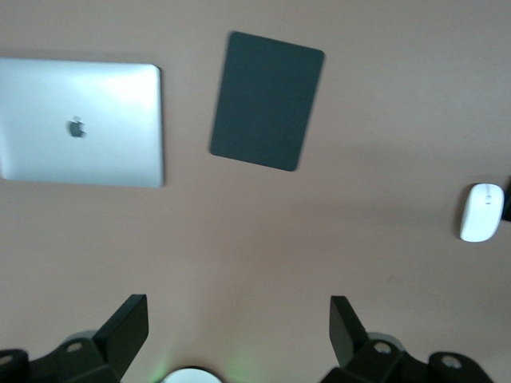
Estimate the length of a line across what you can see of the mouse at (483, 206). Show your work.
Physical size ≈ 10.9 cm
Edge pixels: (475, 241), (490, 183)
Size in pixels = sqrt((490 - 475)^2 + (241 - 183)^2) = 60 px
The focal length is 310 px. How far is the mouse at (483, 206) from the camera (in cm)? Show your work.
Depth = focal length * physical size / size in pixels = 310 * 10.9 / 60 = 56.3 cm
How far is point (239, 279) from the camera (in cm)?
62.6
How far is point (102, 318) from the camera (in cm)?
65.9
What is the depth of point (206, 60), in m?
0.517
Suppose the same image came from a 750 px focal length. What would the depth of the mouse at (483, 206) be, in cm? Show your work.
Depth = focal length * physical size / size in pixels = 750 * 10.9 / 60 = 136.2 cm
